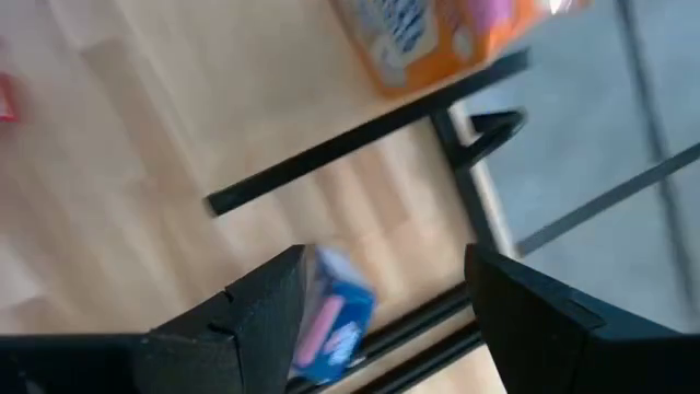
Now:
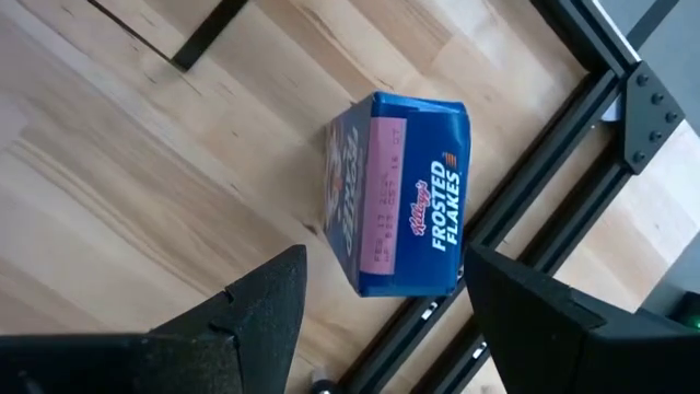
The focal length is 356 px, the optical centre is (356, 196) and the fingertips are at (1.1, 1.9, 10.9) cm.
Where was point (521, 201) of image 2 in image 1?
[410, 333]
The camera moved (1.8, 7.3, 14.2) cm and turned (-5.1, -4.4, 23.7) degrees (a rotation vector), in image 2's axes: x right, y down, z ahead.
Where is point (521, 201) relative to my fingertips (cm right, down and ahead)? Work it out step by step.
Match in image 1: (410, 333)
Lens distortion: small
With the camera's turn undone = (410, 333) rotated by (5.1, 4.4, -23.7) degrees = (480, 263)
Disparity in y = 263 - 201 = 62 px
Pixels from centre = 263 - 196 = 67 px
Depth = (focal length * move down - pixels from centre * move ahead) / disparity = (356 * 7.3 - 67 * 14.2) / 62 = (2598.8 - 951.4) / 62 = 1647.4 / 62 = 26.6 cm
Right of the camera = (x - centre x) * depth / focal length = (521 - 356) * 26.6 / 356 = 12.3 cm
Down from the camera = (y - centre y) * depth / focal length = (201 - 196) * 26.6 / 356 = 0.4 cm
Offset = (right, down, depth) - fingertips = (12.3, 0.4, 26.6) - (1.1, 1.9, 10.9) = (11.2, -1.5, 15.7) cm
Is that point where the fingertips would close? no
